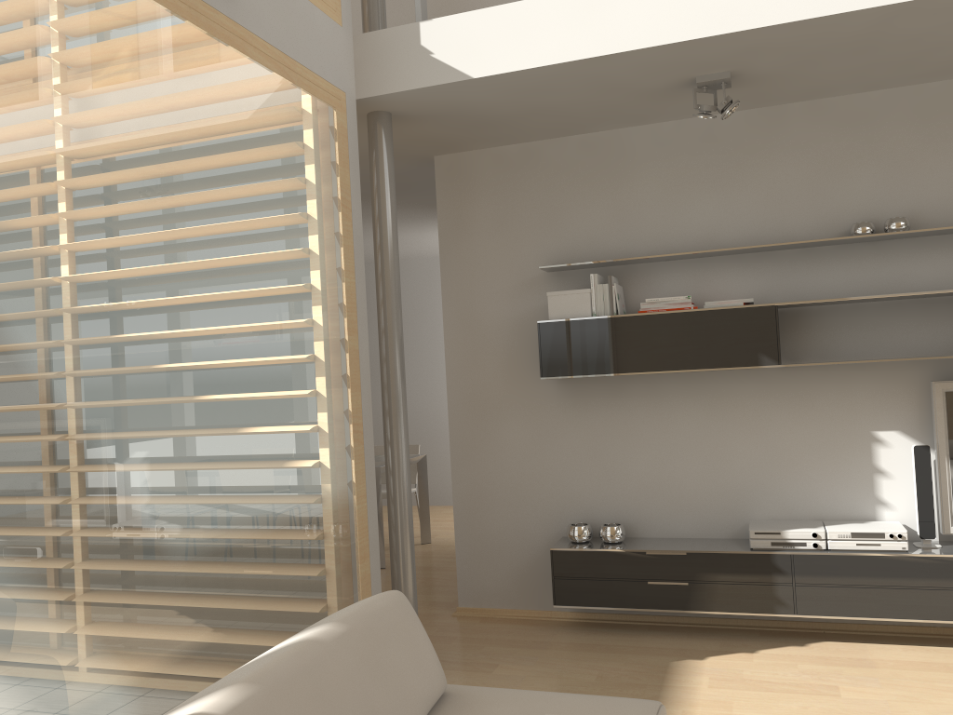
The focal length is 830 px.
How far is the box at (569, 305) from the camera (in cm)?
444.4
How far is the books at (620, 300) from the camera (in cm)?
439.9
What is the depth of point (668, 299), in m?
4.29
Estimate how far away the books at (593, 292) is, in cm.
443.1
